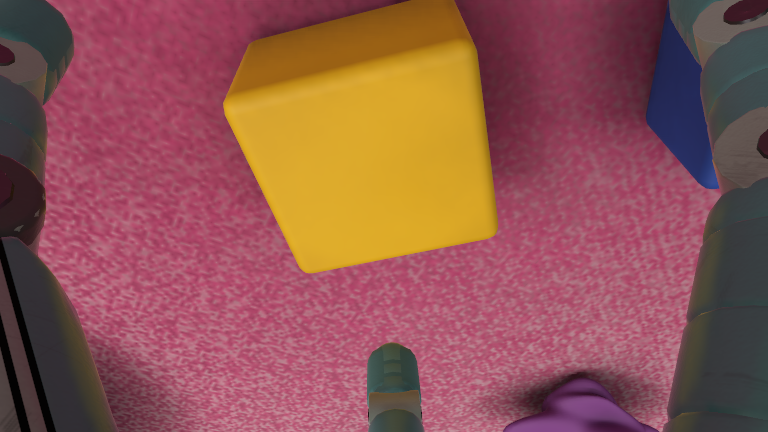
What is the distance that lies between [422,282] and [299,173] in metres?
0.151

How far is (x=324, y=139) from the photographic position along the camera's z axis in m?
0.184

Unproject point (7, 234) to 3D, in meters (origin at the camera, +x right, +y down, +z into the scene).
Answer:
(-0.047, 0.002, 0.064)

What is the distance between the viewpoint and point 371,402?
0.532ft

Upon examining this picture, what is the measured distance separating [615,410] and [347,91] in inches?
12.74

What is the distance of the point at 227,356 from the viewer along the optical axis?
36.1cm

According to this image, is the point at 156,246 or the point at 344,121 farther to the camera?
the point at 156,246

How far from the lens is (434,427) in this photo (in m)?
0.435

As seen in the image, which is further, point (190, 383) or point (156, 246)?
point (190, 383)

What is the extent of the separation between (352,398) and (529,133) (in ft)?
0.834

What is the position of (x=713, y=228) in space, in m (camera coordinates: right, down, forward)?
(0.043, 0.002, 0.068)

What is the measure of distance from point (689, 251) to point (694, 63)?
15.3 centimetres

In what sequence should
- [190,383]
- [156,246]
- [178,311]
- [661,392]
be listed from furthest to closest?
[661,392], [190,383], [178,311], [156,246]

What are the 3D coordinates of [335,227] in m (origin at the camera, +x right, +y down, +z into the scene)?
(-0.020, 0.005, 0.211)

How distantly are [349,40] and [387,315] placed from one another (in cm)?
20.0

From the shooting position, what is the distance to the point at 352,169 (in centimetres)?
19.3

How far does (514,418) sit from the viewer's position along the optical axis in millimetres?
431

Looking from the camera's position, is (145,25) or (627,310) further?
(627,310)

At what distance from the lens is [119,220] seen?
0.280m

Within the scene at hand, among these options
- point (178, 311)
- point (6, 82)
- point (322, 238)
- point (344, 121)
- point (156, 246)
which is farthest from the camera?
point (178, 311)

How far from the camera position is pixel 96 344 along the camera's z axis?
347 mm

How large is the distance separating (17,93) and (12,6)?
0.086 feet

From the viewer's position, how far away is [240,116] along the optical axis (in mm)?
177
